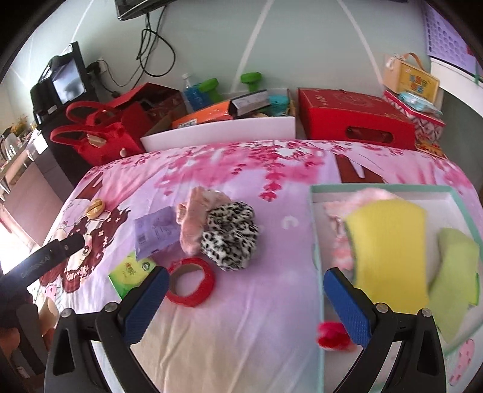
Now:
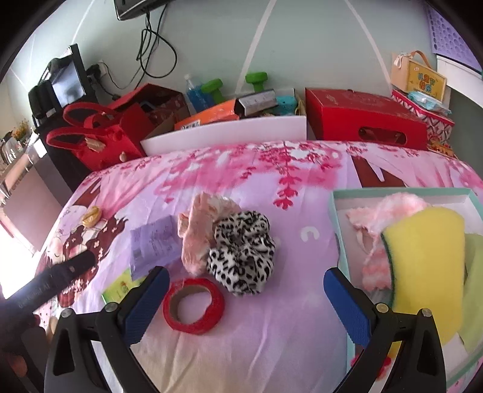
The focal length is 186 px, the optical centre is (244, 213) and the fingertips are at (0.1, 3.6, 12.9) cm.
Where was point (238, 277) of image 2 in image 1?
[225, 254]
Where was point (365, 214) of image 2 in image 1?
[340, 206]
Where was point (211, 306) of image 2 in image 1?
[204, 281]
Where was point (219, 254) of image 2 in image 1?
[211, 235]
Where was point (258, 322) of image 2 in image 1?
[243, 294]
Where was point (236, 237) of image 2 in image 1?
[226, 224]
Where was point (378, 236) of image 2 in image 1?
[343, 224]
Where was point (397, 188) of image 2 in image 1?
[376, 184]
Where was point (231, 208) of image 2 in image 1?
[222, 199]
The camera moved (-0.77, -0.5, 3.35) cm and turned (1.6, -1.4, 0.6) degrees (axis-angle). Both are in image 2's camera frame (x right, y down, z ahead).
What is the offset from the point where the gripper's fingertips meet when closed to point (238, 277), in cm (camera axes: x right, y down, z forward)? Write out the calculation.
Same point in image 1: (225, 254)
Lens distortion: too large to triangulate
Depth ≈ 12.2 cm
Right of the camera ≈ -0.5 cm
Down from the camera ≈ 4.4 cm
From the fingertips = (right, down, depth) - fingertips = (-0.5, 4.4, 12.2) - (0.1, 3.6, 12.9) = (-0.6, 0.8, -0.7) cm
Between the fingers? yes
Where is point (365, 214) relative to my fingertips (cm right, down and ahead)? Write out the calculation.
Same point in image 1: (340, 206)
Lens distortion: too large to triangulate
Depth ≈ 16.9 cm
Right of the camera ≈ 12.9 cm
Down from the camera ≈ 0.1 cm
From the fingertips = (right, down, depth) - fingertips = (12.9, 0.1, 16.9) - (0.1, 3.6, 12.9) = (12.8, -3.5, 4.0) cm
Between the fingers? no
